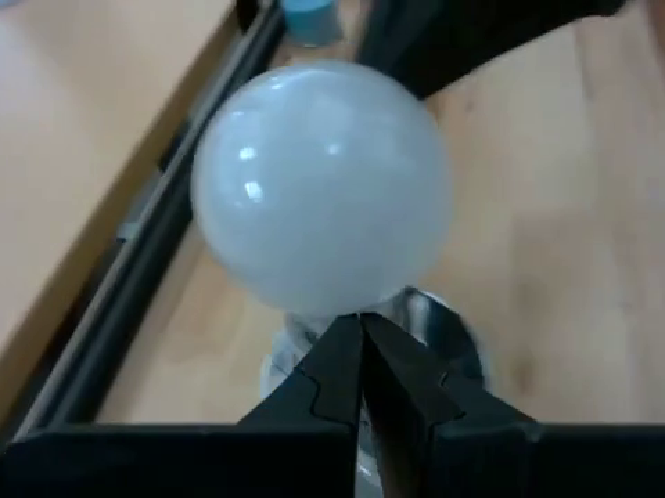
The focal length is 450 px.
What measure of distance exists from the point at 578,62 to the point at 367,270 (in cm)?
30.4

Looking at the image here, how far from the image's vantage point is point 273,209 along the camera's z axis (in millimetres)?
91

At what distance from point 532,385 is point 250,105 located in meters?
0.168

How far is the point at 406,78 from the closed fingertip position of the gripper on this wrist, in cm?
6.3

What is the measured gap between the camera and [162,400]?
221 millimetres

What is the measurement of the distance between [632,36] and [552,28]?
271 millimetres

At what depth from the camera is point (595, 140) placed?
271 mm

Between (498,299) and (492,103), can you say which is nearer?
(498,299)

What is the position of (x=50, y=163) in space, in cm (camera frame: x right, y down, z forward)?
(-23.0, -6.9, 35.7)

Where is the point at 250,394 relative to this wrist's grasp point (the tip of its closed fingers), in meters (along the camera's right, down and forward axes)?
(-0.047, 0.050, 0.105)

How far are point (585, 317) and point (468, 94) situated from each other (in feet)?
0.589

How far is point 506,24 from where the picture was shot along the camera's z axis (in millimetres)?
111

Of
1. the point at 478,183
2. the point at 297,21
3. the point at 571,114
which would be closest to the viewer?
the point at 478,183

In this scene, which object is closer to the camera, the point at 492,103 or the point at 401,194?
the point at 401,194

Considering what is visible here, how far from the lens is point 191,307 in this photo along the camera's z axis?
25.2 cm

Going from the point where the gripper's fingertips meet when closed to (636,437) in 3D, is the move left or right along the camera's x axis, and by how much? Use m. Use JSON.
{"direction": "right", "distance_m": 0.017}

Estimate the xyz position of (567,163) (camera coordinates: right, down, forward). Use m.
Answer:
(0.136, -0.049, 0.264)

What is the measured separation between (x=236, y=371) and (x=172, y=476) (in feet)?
0.648

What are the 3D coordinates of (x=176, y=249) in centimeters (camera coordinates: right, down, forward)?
(-9.9, 0.1, 28.0)

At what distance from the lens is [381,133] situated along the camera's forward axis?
9.5 centimetres

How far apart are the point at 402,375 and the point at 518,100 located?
0.286 meters

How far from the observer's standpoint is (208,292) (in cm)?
25.6

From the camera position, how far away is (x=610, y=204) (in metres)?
0.242

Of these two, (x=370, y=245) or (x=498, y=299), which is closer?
(x=370, y=245)

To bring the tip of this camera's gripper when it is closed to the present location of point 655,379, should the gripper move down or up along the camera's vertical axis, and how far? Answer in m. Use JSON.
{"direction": "down", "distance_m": 0.034}

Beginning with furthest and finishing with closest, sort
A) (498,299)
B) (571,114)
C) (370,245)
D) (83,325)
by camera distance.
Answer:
(571,114) → (83,325) → (498,299) → (370,245)

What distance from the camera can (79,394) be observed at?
0.705 ft
